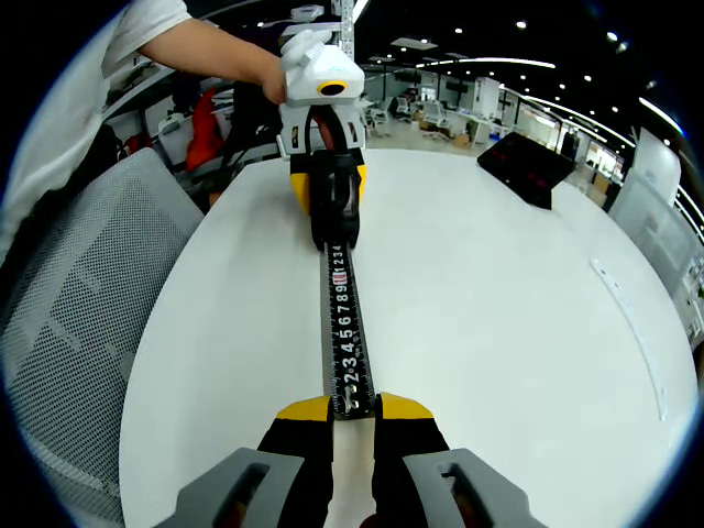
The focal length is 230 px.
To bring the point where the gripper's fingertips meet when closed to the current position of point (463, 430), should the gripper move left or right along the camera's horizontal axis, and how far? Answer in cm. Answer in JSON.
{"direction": "right", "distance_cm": 6.4}

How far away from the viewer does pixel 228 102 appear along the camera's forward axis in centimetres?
85.6

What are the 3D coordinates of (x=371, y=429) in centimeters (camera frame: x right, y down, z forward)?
(0.9, 8.5, 11.3)

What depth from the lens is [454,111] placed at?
3.452m

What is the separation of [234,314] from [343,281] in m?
0.095

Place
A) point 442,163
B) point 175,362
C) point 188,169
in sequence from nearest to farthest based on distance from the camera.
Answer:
point 175,362, point 442,163, point 188,169

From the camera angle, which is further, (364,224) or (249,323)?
(364,224)

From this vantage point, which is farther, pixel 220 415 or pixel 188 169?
pixel 188 169

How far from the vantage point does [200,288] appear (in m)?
0.192

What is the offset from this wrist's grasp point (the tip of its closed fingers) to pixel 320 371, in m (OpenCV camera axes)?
(-0.026, -0.002, 0.018)

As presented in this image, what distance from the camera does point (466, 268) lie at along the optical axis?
21.0 centimetres

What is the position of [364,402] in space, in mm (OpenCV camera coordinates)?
(5, 64, 111)

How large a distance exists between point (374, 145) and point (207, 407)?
3561 mm

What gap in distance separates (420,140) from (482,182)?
12.446ft

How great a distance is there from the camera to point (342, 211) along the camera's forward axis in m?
0.196

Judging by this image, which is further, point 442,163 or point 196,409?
point 442,163

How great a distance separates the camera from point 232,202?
0.318 meters

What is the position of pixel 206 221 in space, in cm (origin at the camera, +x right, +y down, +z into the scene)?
(-21.7, -8.6, 28.3)

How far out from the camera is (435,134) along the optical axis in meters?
3.663

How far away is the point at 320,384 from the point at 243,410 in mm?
55

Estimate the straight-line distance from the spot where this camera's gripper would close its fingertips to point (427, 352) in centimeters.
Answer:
5.5

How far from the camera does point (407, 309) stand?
178 millimetres

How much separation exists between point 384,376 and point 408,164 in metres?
0.415

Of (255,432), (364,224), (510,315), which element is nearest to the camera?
(255,432)

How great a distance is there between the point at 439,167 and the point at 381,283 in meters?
0.356

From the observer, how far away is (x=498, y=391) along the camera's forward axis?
12.8 cm

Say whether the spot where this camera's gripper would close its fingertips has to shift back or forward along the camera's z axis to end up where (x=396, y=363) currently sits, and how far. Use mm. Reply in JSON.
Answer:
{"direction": "forward", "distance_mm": 22}
